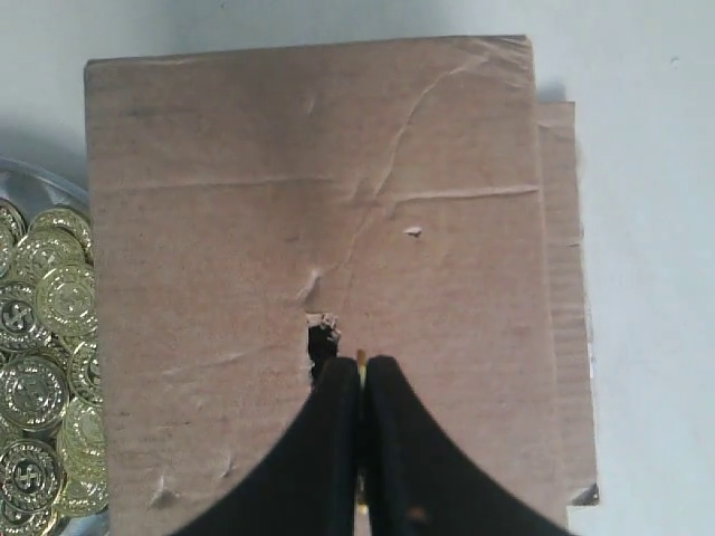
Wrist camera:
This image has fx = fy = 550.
- depth to the surface at <310, 49> (cm): 16.2
- the surface at <394, 247> observed depth (cm): 15.9
- the surface at <649, 116> camera distance (cm): 26.6
- camera-to-surface at <291, 286> distance (cm): 15.9
- the surface at <206, 327> distance from viewpoint (cm): 15.9
- less depth (the surface at <315, 46> vs the surface at <688, 308>): surface at <315, 46>
